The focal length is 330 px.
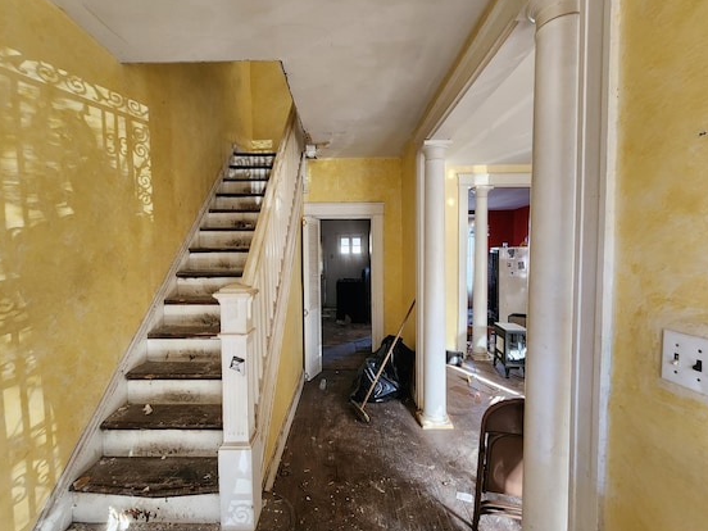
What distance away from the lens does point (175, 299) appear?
243 cm

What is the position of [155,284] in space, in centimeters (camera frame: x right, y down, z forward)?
(-144, 14, 228)

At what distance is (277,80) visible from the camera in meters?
4.73

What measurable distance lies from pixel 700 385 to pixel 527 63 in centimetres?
177

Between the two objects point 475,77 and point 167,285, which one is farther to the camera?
point 167,285

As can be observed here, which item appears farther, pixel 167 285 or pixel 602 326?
pixel 167 285

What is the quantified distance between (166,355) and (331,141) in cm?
243

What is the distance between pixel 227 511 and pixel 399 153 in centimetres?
355

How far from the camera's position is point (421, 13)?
1.52 metres

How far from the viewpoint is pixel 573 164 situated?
106 centimetres

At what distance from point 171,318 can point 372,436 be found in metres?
1.85

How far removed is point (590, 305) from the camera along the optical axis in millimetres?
924

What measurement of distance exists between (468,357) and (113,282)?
4302 millimetres

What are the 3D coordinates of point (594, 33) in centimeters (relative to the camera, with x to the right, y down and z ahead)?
(62, -60, 91)

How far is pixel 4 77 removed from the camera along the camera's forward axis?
4.13 feet

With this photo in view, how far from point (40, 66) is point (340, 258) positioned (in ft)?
24.5

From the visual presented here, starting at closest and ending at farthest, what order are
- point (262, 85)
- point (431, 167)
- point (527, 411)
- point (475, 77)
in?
point (527, 411)
point (475, 77)
point (431, 167)
point (262, 85)

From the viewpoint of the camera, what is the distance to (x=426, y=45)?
1.77 meters

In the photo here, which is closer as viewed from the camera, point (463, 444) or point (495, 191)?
point (463, 444)

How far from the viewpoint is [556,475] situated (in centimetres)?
109

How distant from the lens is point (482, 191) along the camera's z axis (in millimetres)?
4523

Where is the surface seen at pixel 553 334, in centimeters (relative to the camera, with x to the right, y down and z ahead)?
(63, 22, 109)

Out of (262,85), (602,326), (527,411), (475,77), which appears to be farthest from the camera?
(262,85)
